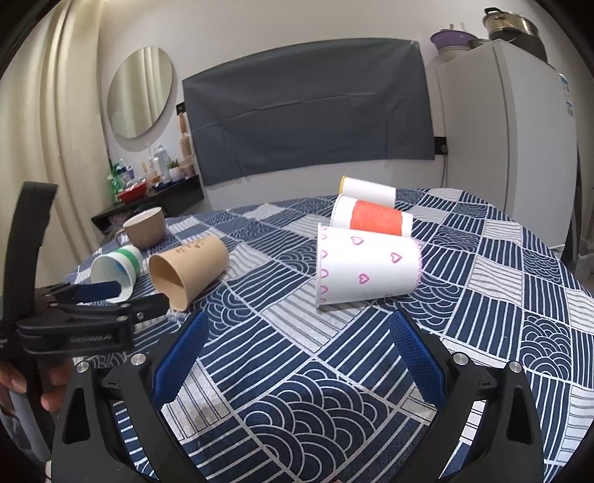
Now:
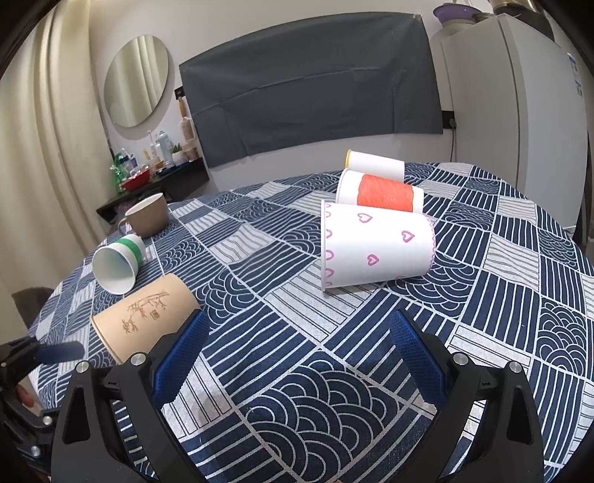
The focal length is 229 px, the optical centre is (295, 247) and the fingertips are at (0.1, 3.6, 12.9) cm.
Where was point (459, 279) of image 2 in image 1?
[444, 297]
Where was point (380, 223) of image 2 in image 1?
[371, 245]
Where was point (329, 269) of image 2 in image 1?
[324, 286]
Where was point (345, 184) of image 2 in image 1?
[339, 209]
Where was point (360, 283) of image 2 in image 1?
[351, 300]
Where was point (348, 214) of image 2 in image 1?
[342, 237]
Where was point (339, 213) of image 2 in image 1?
[334, 235]
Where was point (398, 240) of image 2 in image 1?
[388, 261]
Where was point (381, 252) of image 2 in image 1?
[371, 271]
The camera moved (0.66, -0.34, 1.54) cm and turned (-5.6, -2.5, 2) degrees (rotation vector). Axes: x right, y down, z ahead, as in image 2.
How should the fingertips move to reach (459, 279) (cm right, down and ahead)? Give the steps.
Match in image 1: (444, 297)
Lens distortion: too large to triangulate
Depth by eye ≈ 16.4 cm
Right of the camera ≈ 14.6 cm
Down from the camera ≈ 2.8 cm
From the fingertips = (right, down, depth) - fingertips = (14.6, 2.8, 16.4) - (0.1, 3.6, 12.9) = (14.5, -0.8, 3.5) cm
Would the fingertips close on that exact spot? no
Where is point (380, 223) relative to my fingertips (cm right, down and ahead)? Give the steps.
Match in image 1: (371, 245)
Lens distortion: small
Corrected for the turn = (371, 245) rotated by (5.6, 2.5, -2) degrees = (382, 219)
Shift in y = 219 - 223 = -4 px, too small to triangulate
Depth by eye ≈ 15.8 cm
Right of the camera ≈ 6.2 cm
Down from the camera ≈ -1.8 cm
From the fingertips = (right, down, depth) - fingertips = (6.2, -1.8, 15.8) - (0.1, 3.6, 12.9) = (6.1, -5.4, 2.9) cm
Would the fingertips close on that exact spot? no
